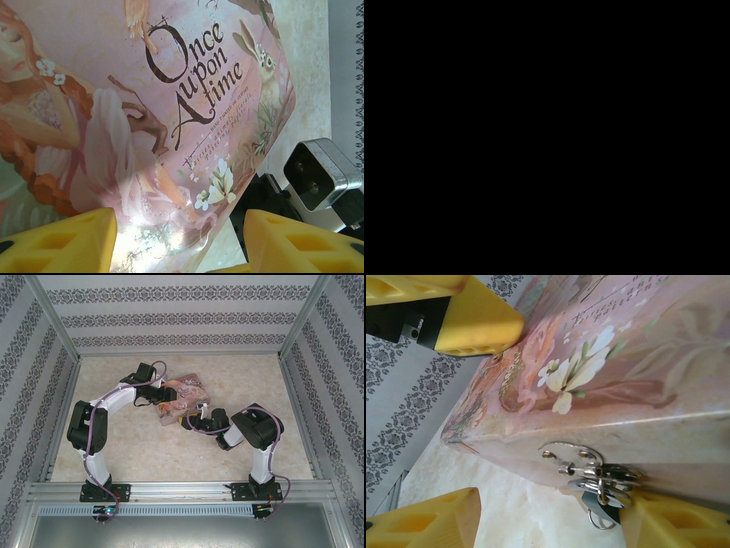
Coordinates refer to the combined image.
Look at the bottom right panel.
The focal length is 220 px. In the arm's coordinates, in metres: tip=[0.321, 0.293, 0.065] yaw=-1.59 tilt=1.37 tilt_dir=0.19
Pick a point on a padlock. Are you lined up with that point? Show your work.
Padlock: pixel (617, 475)
Spot straight below the gripper: (617, 531)
Gap right in the image: about 0.035 m
Gap up in the image: about -0.007 m, after correcting for the viewing angle (in raw pixels, the point is above the landing spot)
Image right, in the arm's axes = (cos(yaw), sin(yaw)) = (cos(-1.59), sin(-1.59)) = (-0.019, -1.000)
Image up, in the arm's axes = (-sin(yaw), cos(yaw)) = (1.000, -0.019)
Move = gap right * image right + gap up * image up = 0.035 * (-0.019, -1.000) + (-0.007) * (1.000, -0.019) = (-0.008, -0.035) m
Goal = tip + move = (0.321, 0.293) + (-0.008, -0.035) = (0.313, 0.258) m
Distance to move = sqrt((-0.008)^2 + (-0.035)^2) = 0.036 m
Lined up (within 0.02 m)? 0.036 >= 0.02, so no
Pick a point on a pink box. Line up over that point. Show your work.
Pink box: pixel (633, 372)
Spot straight below the gripper: (617, 531)
Gap right in the image: about 0.057 m
Gap up in the image: about -0.002 m
Image right, in the arm's axes = (cos(yaw), sin(yaw)) = (cos(-1.59), sin(-1.59)) = (-0.019, -1.000)
Image up, in the arm's axes = (-sin(yaw), cos(yaw)) = (1.000, -0.019)
Move = gap right * image right + gap up * image up = 0.057 * (-0.019, -1.000) + (-0.002) * (1.000, -0.019) = (-0.003, -0.057) m
Goal = tip + move = (0.321, 0.293) + (-0.003, -0.057) = (0.318, 0.236) m
Distance to move = sqrt((-0.003)^2 + (-0.057)^2) = 0.057 m
Lined up before moving (within 0.02 m)? 0.057 >= 0.02, so no
